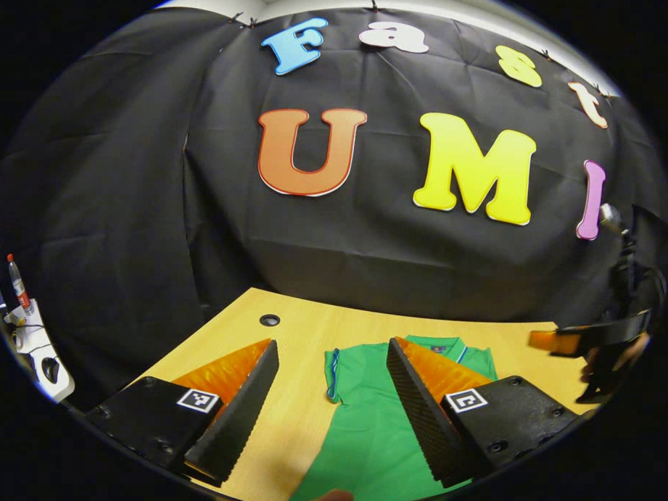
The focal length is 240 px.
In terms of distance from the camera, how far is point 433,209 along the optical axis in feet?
1.754

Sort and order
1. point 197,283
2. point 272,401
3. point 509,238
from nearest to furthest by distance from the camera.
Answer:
point 272,401, point 509,238, point 197,283

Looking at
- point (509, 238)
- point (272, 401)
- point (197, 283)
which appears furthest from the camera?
point (197, 283)

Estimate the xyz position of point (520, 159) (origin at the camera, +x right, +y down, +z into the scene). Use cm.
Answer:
(50.9, -28.5, 43.5)

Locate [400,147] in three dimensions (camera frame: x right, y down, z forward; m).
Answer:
(0.168, -0.297, 0.518)

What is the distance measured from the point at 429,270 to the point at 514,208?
31.5 centimetres

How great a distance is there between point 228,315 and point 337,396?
1.146 feet

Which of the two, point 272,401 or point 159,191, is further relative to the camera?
point 159,191

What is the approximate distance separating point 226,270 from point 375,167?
576 mm

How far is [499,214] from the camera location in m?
0.489

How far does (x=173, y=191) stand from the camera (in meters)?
0.563

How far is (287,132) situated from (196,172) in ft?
1.027

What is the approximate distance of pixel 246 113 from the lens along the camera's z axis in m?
0.565

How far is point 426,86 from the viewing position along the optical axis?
45.1cm

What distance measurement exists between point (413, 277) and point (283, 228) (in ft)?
1.265

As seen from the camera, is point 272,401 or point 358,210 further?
point 358,210

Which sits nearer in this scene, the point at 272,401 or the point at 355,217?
the point at 272,401

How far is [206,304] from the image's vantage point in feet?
2.461

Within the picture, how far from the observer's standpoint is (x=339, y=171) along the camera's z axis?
56.7cm

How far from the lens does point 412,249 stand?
56.9cm

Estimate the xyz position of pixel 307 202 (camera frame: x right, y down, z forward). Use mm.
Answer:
(-72, -145, 602)

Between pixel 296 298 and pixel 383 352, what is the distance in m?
0.308

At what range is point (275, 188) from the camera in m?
0.611
